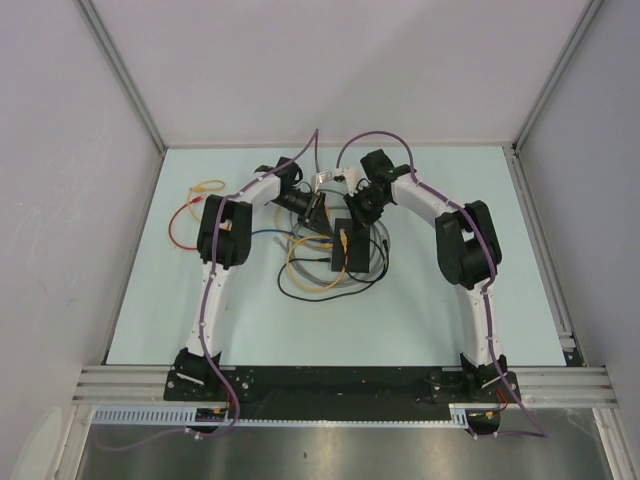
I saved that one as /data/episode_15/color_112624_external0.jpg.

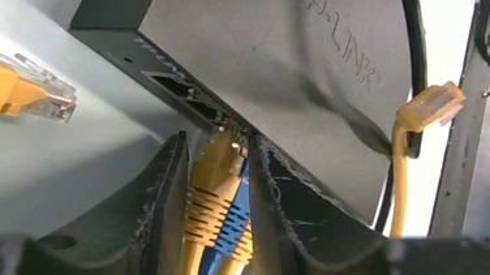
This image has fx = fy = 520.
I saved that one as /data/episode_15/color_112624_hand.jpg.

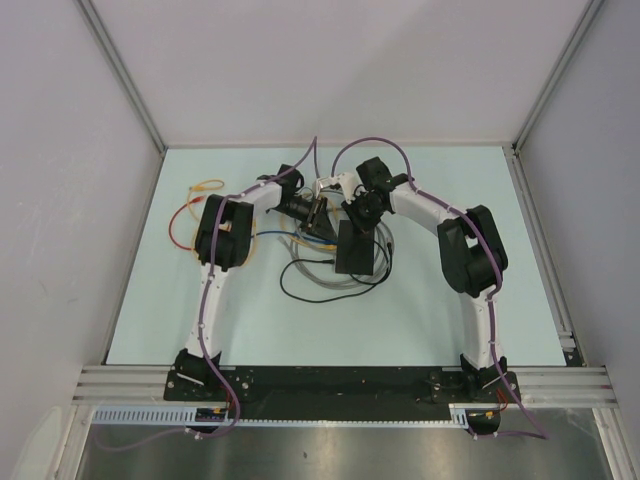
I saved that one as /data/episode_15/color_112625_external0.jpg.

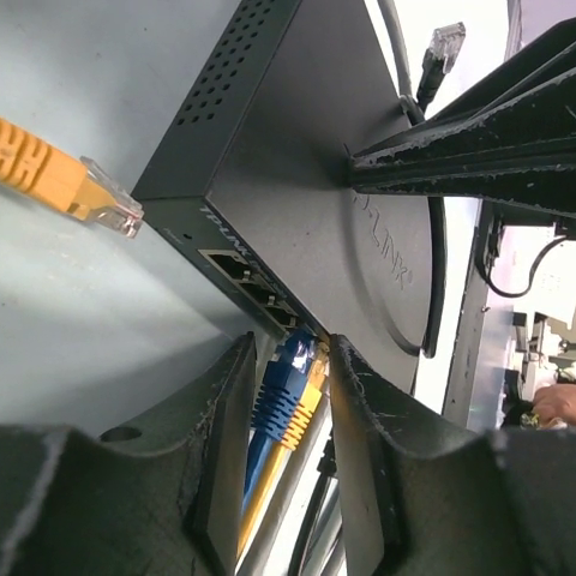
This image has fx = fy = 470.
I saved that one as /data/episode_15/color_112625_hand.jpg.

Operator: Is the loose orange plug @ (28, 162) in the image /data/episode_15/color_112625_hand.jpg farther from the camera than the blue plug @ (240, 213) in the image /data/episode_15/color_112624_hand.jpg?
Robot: no
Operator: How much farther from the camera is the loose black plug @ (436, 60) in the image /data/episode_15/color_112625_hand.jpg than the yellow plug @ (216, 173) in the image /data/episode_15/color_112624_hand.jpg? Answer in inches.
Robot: 1.5 inches
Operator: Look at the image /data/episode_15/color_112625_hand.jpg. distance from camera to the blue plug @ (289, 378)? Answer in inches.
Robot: 5.9 inches
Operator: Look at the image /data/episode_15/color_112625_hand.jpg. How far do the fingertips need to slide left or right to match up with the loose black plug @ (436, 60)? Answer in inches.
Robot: 2.4 inches right
